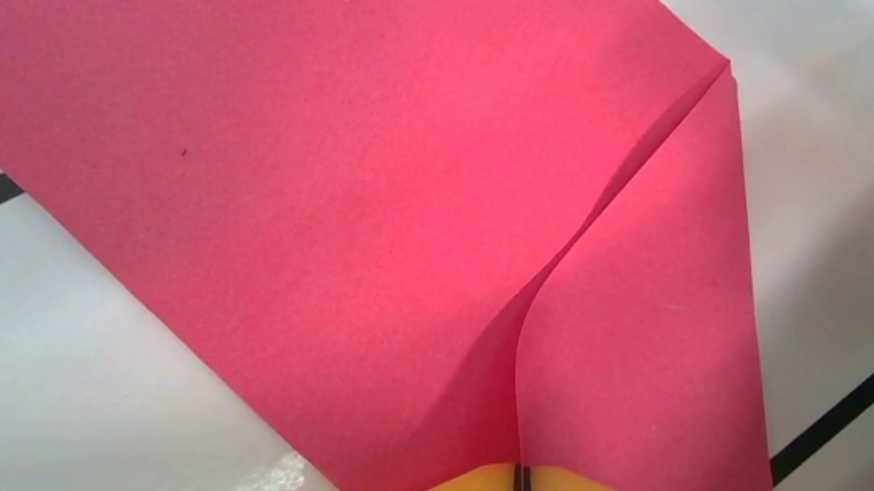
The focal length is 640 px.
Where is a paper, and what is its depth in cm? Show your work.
Location: (340, 112)
Edges: (54, 214), (743, 214)
Apparent size = 743 - 54 = 689 px
Physical size: about 10.8 cm
Distance = focal length * physical size / apparent size = 640 * 10.8 / 689 = 10.0 cm
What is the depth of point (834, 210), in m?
0.115
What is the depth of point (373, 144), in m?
0.101
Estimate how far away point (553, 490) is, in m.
0.081
